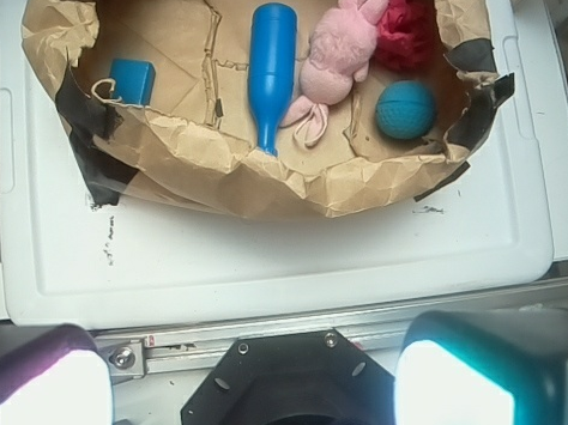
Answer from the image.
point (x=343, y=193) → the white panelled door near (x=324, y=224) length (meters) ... not in view
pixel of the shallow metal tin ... not in view
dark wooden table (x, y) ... dark wooden table not found
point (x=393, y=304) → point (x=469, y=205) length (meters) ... 0.094
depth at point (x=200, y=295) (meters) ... 0.289
